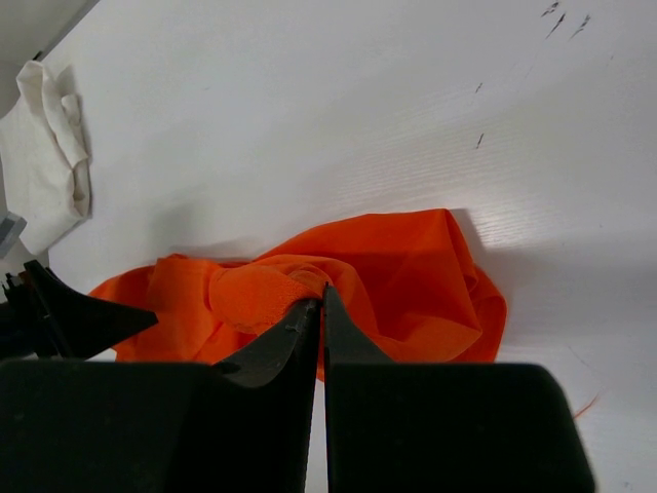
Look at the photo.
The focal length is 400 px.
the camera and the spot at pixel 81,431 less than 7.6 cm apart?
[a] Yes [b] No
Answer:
[a] Yes
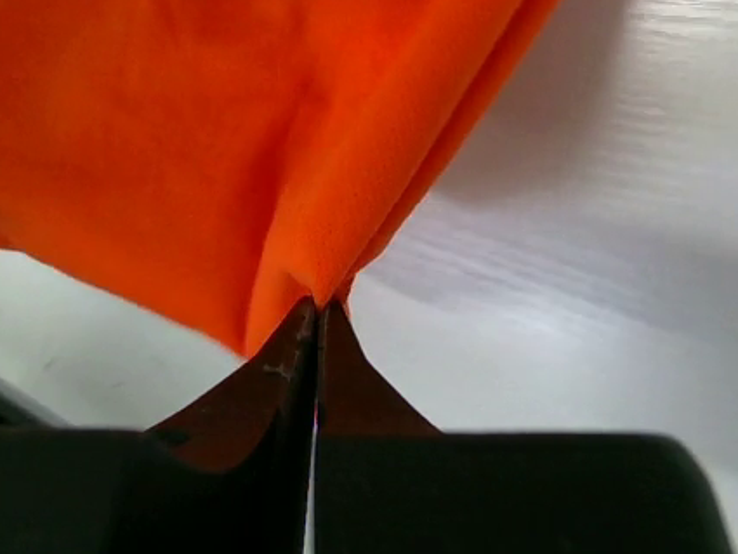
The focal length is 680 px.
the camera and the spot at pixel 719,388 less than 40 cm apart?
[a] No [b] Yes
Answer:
[b] Yes
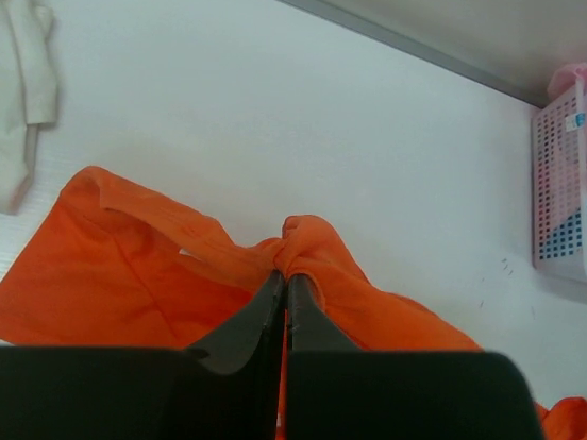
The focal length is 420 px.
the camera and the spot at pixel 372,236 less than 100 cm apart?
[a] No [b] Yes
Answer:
[b] Yes
